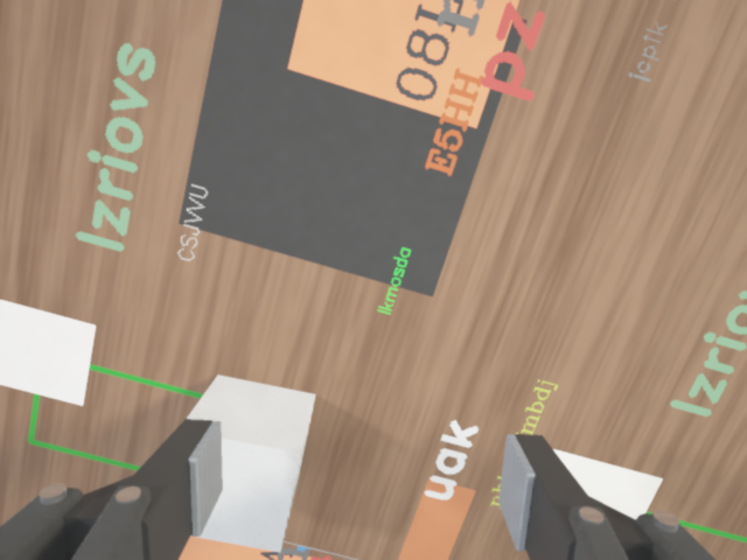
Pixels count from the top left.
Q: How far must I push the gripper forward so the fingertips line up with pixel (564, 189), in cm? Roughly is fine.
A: 6 centimeters.
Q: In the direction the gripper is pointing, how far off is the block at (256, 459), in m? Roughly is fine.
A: 0.02 meters.
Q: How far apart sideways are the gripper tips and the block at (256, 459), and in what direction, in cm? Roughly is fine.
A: Left 4 centimeters.
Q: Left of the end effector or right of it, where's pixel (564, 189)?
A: Right.
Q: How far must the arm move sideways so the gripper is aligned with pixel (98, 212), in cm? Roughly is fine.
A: Left 10 centimeters.
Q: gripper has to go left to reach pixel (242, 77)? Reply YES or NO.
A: YES.
